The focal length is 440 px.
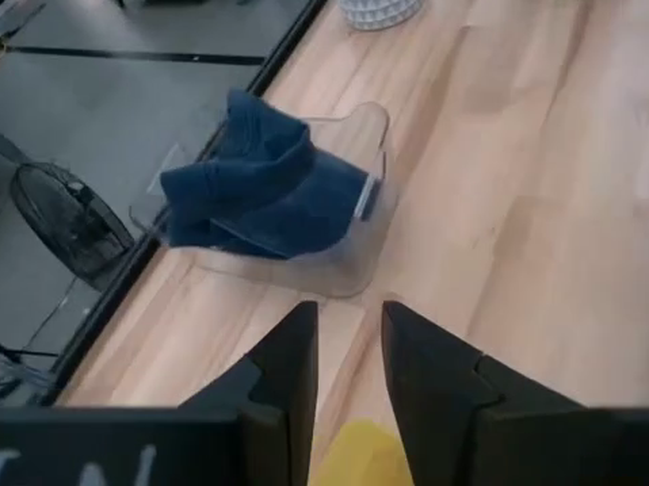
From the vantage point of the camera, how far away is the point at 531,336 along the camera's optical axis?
0.364m

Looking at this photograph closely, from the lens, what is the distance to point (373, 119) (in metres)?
0.491

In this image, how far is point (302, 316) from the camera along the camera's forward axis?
96mm

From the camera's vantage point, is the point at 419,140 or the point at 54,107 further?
the point at 54,107

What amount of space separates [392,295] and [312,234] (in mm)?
96

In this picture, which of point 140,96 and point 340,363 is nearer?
point 340,363

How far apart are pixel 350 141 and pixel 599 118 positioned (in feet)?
0.856

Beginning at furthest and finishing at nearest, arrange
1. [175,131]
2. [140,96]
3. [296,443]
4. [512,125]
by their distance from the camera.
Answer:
[140,96] → [175,131] → [512,125] → [296,443]

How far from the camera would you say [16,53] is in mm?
3429

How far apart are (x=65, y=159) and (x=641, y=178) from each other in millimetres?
2739

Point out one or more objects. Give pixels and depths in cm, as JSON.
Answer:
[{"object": "hat", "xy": [263, 190], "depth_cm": 39.0}]

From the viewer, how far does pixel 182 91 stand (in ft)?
7.916

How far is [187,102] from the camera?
7.681 feet

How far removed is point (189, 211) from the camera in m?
0.386

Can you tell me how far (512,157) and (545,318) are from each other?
18.6 centimetres

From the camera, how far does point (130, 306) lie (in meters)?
0.516

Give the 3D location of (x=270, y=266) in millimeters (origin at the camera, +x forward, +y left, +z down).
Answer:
(481, 60, 25)

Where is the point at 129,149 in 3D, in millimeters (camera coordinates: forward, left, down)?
(2304, 1041, -498)
